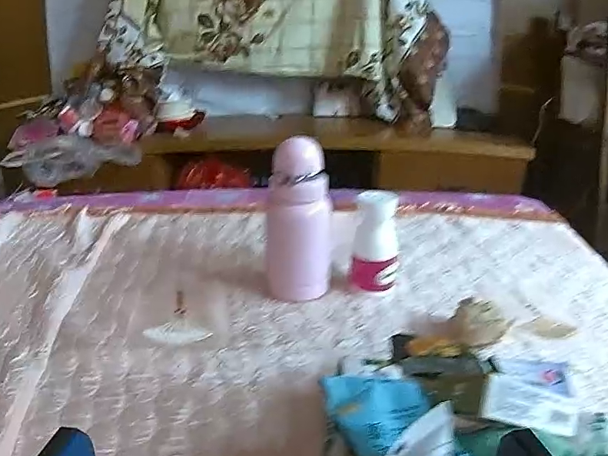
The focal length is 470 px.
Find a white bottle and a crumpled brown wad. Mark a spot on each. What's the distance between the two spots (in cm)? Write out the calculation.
White bottle: pixel (376, 247), depth ≈ 48.2 cm
Crumpled brown wad: pixel (477, 320), depth ≈ 41.1 cm
Gap in the image plane ≈ 11.1 cm
Depth gap = 48.2 − 41.1 = 7.1 cm
Distance = √(gap in the image plane² + depth gap²) = √(11.1² + 7.1²) = 13.2 cm
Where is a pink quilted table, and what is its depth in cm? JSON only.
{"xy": [155, 430], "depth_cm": 34.5}
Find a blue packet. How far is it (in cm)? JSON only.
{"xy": [370, 415], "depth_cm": 27.2}
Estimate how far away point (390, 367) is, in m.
0.346
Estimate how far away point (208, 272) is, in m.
0.564
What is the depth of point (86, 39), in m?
1.498
